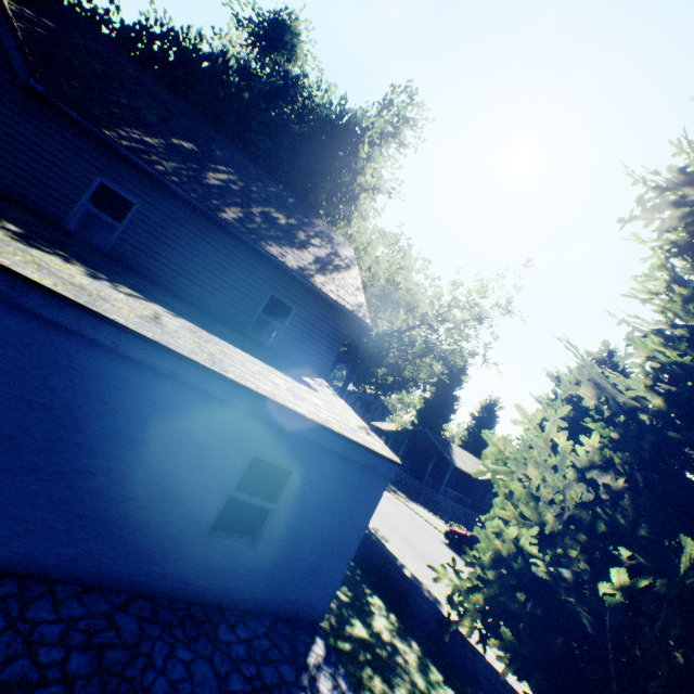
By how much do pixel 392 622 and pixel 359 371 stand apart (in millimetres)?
45759

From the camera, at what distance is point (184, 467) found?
17.7 feet

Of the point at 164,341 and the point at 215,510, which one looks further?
the point at 215,510

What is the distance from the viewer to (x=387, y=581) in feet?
32.6

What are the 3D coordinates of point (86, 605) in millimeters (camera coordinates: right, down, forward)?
(-3461, 3433, 4605)

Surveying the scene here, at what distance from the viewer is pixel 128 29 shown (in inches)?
770

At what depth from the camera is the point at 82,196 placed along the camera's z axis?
8414 millimetres

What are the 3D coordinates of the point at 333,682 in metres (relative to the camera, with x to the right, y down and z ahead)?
(-0.22, 5.36, 5.55)

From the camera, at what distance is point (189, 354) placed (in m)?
5.29

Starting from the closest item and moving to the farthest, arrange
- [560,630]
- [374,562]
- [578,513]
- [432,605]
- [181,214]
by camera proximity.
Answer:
[560,630]
[578,513]
[432,605]
[181,214]
[374,562]

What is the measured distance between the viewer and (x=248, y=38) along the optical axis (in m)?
27.3

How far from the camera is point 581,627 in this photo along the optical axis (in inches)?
178

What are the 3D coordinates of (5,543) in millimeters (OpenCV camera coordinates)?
(-4377, 2526, 4453)

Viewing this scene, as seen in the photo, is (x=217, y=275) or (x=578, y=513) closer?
(x=578, y=513)

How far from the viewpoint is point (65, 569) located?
4785 mm

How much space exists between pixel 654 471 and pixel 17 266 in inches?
365

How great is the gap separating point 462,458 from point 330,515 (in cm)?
3632

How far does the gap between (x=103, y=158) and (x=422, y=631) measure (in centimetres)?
1395

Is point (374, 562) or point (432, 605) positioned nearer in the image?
point (432, 605)

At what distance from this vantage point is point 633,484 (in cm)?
554

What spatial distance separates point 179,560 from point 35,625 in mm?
1755

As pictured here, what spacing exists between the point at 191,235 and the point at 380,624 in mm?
10860

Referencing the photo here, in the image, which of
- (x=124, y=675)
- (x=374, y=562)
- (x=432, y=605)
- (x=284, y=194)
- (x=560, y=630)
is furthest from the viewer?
(x=284, y=194)
